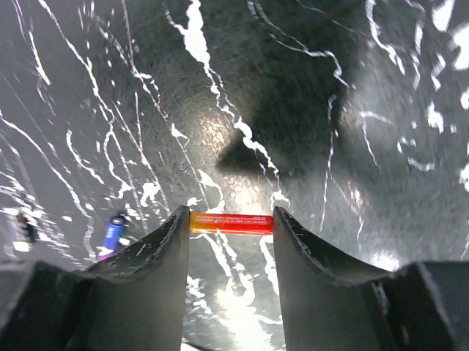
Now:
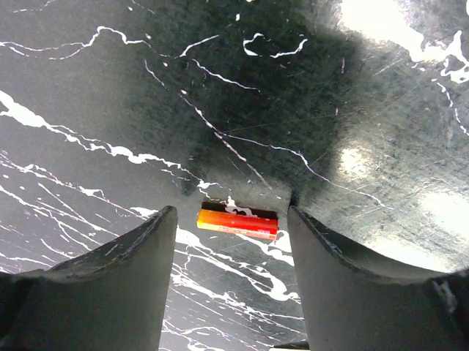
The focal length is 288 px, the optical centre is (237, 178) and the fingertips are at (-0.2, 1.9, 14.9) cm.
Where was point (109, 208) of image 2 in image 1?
[176, 157]
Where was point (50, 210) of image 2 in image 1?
[116, 118]
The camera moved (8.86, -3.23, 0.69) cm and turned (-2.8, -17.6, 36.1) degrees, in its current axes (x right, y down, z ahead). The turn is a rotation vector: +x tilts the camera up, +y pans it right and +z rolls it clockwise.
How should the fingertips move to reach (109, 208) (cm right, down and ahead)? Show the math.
In image 1: (176, 157)
Lens distortion: small
Corrected for the turn = (176, 157) rotated by (2.8, 17.6, -36.1) degrees = (255, 157)
Disparity in x = 255 - 109 = 146 px
Pixels from centre = 255 - 237 = 18 px
Depth = (focal length * move right - pixels from centre * move ahead) / disparity = (288 * 8.86 - 18 * 0.69) / 146 = (2551.68 - 12.42) / 146 = 2539.26 / 146 = 17.4 cm
Right of the camera = (x - centre x) * depth / focal length = (109 - 237) * 17.4 / 288 = -7.7 cm
Down from the camera = (y - centre y) * depth / focal length = (208 - 178) * 17.4 / 288 = 1.8 cm
Offset = (right, down, depth) - fingertips = (-7.7, 1.8, 17.4) - (-0.2, 1.9, 14.9) = (-7.5, -0.1, 2.5) cm
Between the fingers? no
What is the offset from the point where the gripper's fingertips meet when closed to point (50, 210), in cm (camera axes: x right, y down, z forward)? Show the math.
In image 1: (116, 118)
Lens distortion: small
Corrected for the turn = (116, 118) rotated by (2.8, 17.6, -36.1) degrees = (191, 161)
Disparity in x = 191 - 50 = 141 px
Pixels from centre = 191 - 237 = -46 px
Depth = (focal length * move right - pixels from centre * move ahead) / disparity = (288 * 8.86 - (-46) * 0.69) / 141 = (2551.68 - (-31.74)) / 141 = 2583.42 / 141 = 18.3 cm
Right of the camera = (x - centre x) * depth / focal length = (50 - 237) * 18.3 / 288 = -11.9 cm
Down from the camera = (y - centre y) * depth / focal length = (210 - 178) * 18.3 / 288 = 2.0 cm
Offset = (right, down, depth) - fingertips = (-11.9, 2.0, 18.3) - (-0.2, 1.9, 14.9) = (-11.7, 0.1, 3.4) cm
Between the fingers? no
